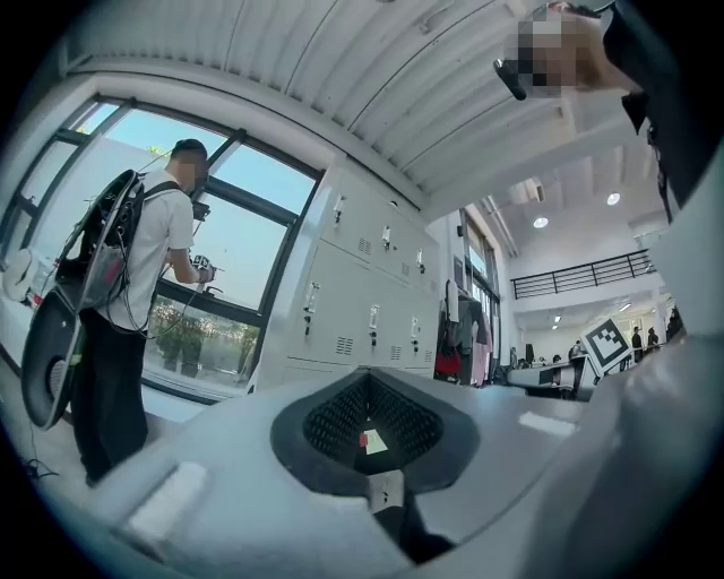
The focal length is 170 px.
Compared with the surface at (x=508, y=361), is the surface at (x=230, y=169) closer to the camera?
Yes.
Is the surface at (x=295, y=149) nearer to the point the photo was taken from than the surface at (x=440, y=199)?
Yes.
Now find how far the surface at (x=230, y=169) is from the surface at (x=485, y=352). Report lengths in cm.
333 cm.
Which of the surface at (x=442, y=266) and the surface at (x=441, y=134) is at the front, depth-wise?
The surface at (x=441, y=134).
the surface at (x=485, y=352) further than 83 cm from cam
Yes.
